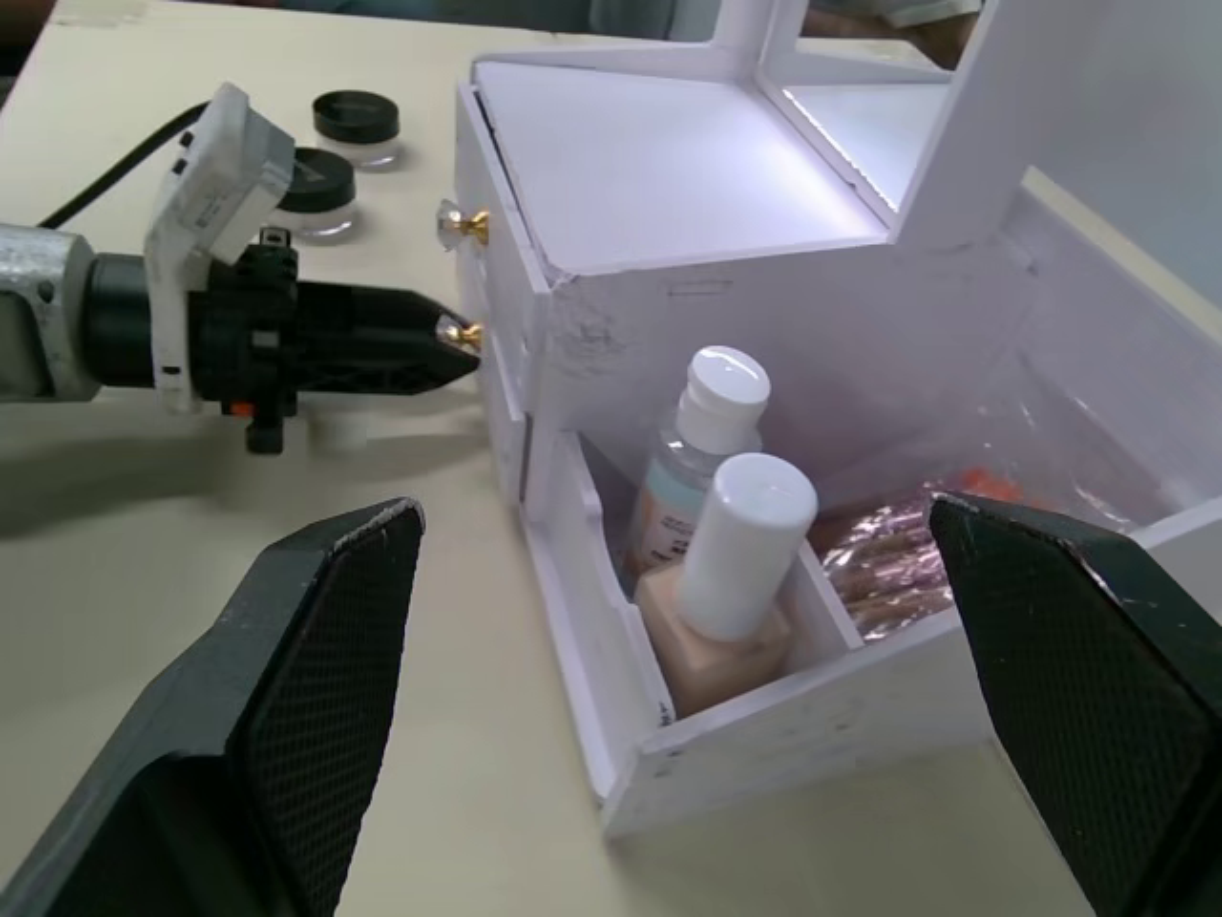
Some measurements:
(1) After mirroring the image left-to-right, would the gold knob sit to the right or left of the white cap at pixel (x=760, y=505)?
Solution: right
(2) If x increases rightward in the image, is the image x of the gold knob minus the image x of the white cap at pixel (x=760, y=505) negative or positive?
Solution: negative
(3) After exchanging the positions of the gold knob and the beige bottle at pixel (x=715, y=621), would the camera see the beige bottle at pixel (x=715, y=621) as the more distant of the two?
Solution: yes
(4) Advising a photographer using on-camera flash on two matching objects: which risks being overexposed, the beige bottle at pixel (x=715, y=621) or the gold knob?
Solution: the beige bottle
